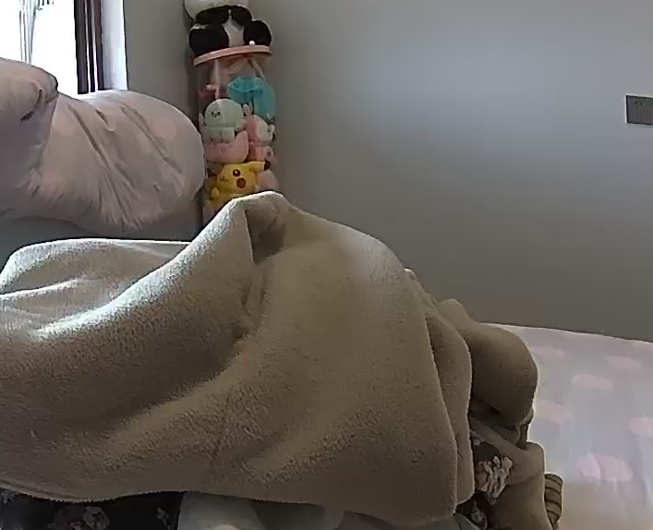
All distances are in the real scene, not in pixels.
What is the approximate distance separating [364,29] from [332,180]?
541 mm

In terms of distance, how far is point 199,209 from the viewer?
2346mm

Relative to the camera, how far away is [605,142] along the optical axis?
2.06 meters

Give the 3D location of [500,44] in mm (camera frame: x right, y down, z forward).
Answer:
(573, -727, 2135)

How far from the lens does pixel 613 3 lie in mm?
1991

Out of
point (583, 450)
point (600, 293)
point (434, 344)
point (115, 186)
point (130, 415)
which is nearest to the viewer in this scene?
point (130, 415)

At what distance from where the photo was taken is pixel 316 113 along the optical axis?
2.37 m

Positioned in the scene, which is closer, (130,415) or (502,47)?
(130,415)

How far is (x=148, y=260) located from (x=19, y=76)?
106.9 centimetres

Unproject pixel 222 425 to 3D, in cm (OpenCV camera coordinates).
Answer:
(-4.9, 7.5, 31.9)

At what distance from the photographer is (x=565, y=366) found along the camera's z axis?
1.15m

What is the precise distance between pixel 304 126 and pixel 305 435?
2140 mm

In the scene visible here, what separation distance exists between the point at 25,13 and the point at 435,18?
1.46 meters

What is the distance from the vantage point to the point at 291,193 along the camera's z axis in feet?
8.02

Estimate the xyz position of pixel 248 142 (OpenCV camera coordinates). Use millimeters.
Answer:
(-244, -408, 2273)

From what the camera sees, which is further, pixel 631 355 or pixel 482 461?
pixel 631 355

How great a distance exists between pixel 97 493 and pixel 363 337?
157 mm

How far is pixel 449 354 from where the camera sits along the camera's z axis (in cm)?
38.7

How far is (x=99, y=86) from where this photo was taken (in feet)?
6.76

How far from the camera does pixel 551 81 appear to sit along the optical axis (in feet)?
6.87

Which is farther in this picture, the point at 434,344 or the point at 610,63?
the point at 610,63

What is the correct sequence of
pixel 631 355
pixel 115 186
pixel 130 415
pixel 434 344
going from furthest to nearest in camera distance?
pixel 115 186, pixel 631 355, pixel 434 344, pixel 130 415

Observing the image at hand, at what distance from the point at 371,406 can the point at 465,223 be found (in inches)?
77.16
